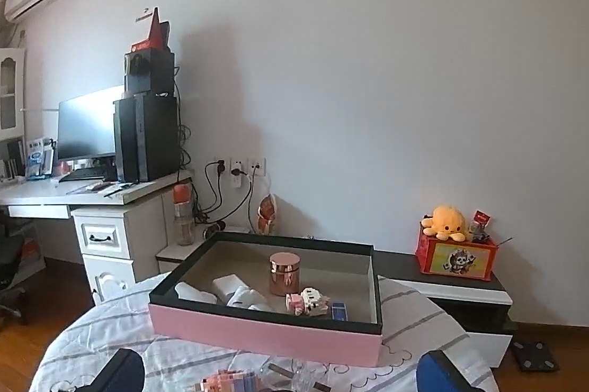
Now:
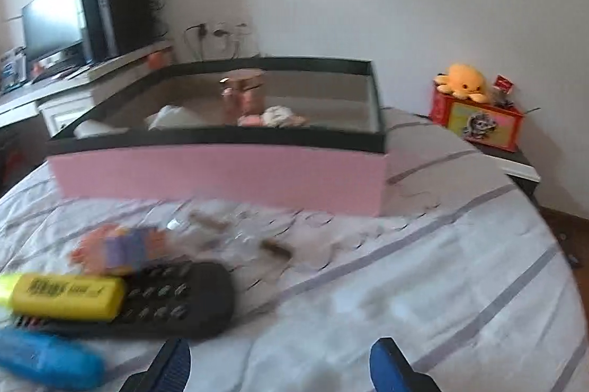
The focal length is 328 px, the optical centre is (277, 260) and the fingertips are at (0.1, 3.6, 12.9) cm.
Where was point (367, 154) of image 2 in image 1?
[371, 335]
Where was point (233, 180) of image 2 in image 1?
[288, 343]
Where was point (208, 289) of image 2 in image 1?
out of view
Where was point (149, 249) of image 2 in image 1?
[256, 386]
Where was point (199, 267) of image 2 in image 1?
out of view
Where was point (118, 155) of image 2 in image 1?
[209, 318]
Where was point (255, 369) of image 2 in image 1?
out of view
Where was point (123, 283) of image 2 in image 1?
out of view
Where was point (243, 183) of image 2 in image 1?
[294, 346]
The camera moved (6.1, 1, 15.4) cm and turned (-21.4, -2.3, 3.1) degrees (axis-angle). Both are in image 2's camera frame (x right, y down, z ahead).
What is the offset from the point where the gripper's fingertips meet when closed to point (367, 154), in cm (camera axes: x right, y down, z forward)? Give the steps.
Same point in image 1: (371, 335)
Lens distortion: too large to triangulate
Estimated depth ≈ 17.7 cm
Right of the camera ≈ 5.2 cm
Down from the camera ≈ -6.1 cm
From the fingertips = (right, down, depth) − fingertips = (5.2, -6.1, 17.7) − (0.1, 3.6, 12.9) = (5.1, -9.7, 4.8) cm
Between the fingers? no
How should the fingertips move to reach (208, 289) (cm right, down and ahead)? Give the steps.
Same point in image 1: out of view, so can't triangulate
Estimated depth ≈ 15.6 cm
Right of the camera = (x − centre x) × depth ÷ focal length = (208 − 277) × 15.6 ÷ 328 = -3.3 cm
Down from the camera = (y − centre y) × depth ÷ focal length = (289 − 260) × 15.6 ÷ 328 = 1.4 cm
From the fingertips = (right, down, depth) − fingertips = (-3.3, 1.4, 15.6) − (0.1, 3.6, 12.9) = (-3.4, -2.2, 2.7) cm
Between the fingers? no
